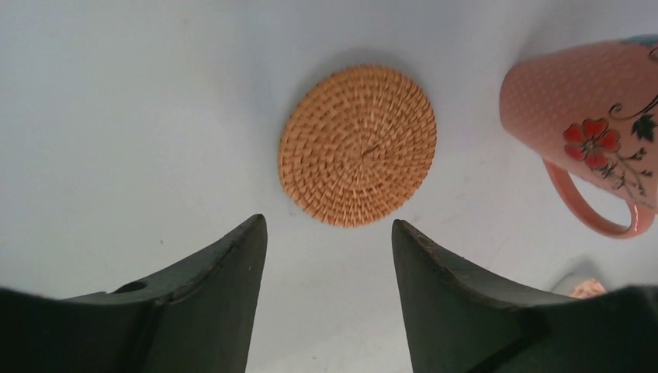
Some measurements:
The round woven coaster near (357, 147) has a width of 10cm.
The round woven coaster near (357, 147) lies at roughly 20cm from the camera.
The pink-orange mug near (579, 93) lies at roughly 17cm from the camera.
